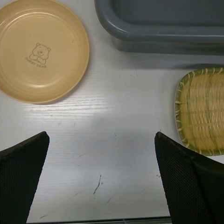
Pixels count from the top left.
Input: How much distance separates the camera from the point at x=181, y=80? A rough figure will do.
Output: about 13 in
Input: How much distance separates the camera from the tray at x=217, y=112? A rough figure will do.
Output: about 15 in
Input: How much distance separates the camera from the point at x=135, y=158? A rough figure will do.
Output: about 14 in
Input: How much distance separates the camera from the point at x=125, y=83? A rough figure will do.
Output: about 14 in
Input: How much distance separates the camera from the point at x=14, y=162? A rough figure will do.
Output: about 4 in
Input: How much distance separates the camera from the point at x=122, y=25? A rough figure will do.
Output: about 9 in
